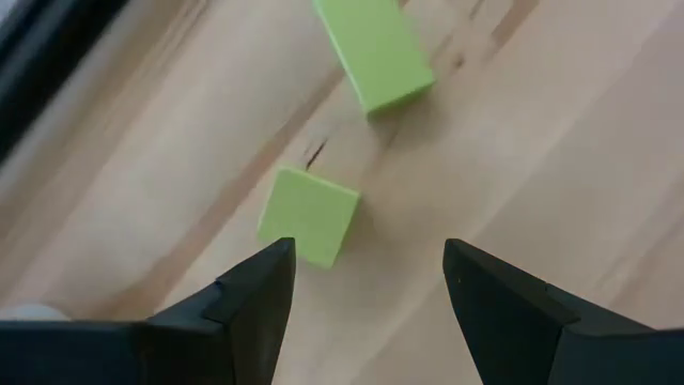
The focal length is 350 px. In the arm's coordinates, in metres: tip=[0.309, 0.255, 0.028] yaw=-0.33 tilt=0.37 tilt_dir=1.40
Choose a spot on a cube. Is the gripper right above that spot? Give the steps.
Cube: pixel (308, 217)
Going straight down, the gripper lands at: (374, 241)
Offset right in the picture ≈ -0.024 m
Offset up in the picture ≈ 0.012 m
Picture right, in the arm's axes = (cos(yaw), sin(yaw)) = (cos(-0.33), sin(-0.33)) = (0.946, -0.324)
Picture up, in the arm's axes = (-sin(yaw), cos(yaw)) = (0.324, 0.946)
Move = offset right × picture right + offset up × picture up = -0.024 × (0.946, -0.324) + 0.012 × (0.324, 0.946) = (-0.019, 0.019) m
Goal = tip + move = (0.309, 0.255) + (-0.019, 0.019) = (0.290, 0.274) m
Length of the move = √((-0.019)² + 0.019²) = 0.027 m
Lined up (within 0.02 m)? 0.027 ≥ 0.02, so no
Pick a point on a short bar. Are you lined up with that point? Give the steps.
Short bar: pixel (373, 48)
Going straight down, the gripper lands at: (374, 241)
Offset right in the picture ≈ -0.001 m
Offset up in the picture ≈ 0.077 m
Picture right, in the arm's axes = (cos(yaw), sin(yaw)) = (cos(-0.33), sin(-0.33)) = (0.946, -0.324)
Picture up, in the arm's axes = (-sin(yaw), cos(yaw)) = (0.324, 0.946)
Move = offset right × picture right + offset up × picture up = -0.001 × (0.946, -0.324) + 0.077 × (0.324, 0.946) = (0.024, 0.073) m
Goal = tip + move = (0.309, 0.255) + (0.024, 0.073) = (0.333, 0.328) m
Length of the move = √(0.024² + 0.073²) = 0.077 m
Lined up (within 0.02 m)? 0.077 ≥ 0.02, so no
